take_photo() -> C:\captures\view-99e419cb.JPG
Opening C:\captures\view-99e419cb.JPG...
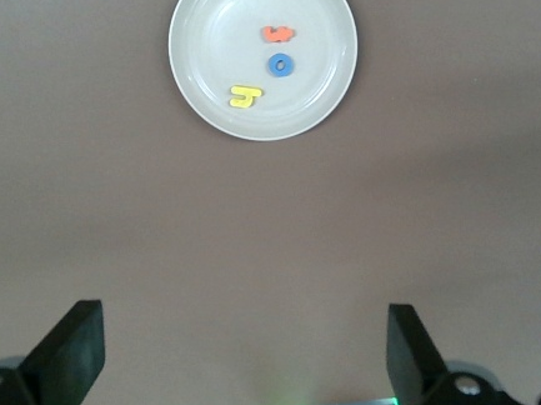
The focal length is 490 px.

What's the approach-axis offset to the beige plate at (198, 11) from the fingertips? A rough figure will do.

37cm.

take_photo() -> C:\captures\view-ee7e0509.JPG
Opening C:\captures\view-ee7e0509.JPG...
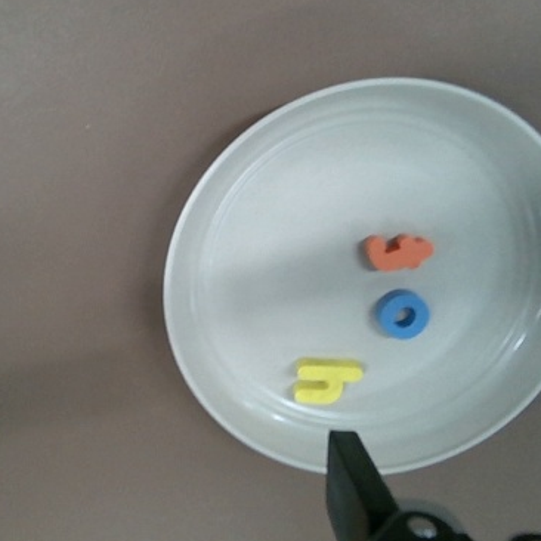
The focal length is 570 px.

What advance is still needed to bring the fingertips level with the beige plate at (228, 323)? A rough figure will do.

12cm.

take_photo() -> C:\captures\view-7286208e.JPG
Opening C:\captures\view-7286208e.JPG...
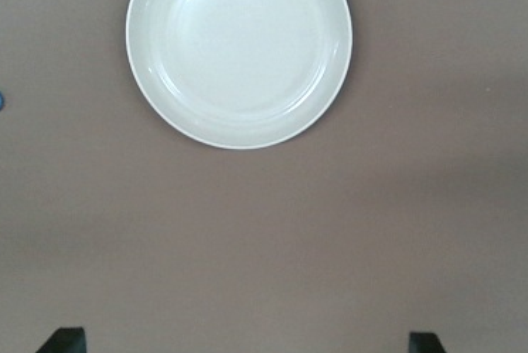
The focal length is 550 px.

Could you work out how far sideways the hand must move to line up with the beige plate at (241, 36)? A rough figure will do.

3cm left.

